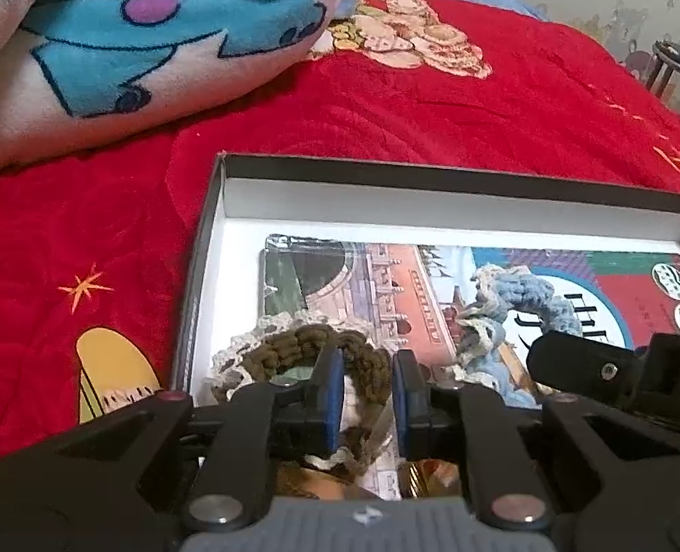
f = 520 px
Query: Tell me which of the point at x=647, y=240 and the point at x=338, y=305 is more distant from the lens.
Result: It's the point at x=647, y=240.
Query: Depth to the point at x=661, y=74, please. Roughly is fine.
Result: It's 125 centimeters away.
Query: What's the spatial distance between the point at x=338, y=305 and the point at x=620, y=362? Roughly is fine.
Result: Roughly 14 centimeters.
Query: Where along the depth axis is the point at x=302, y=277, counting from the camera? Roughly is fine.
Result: 24 centimeters, roughly.
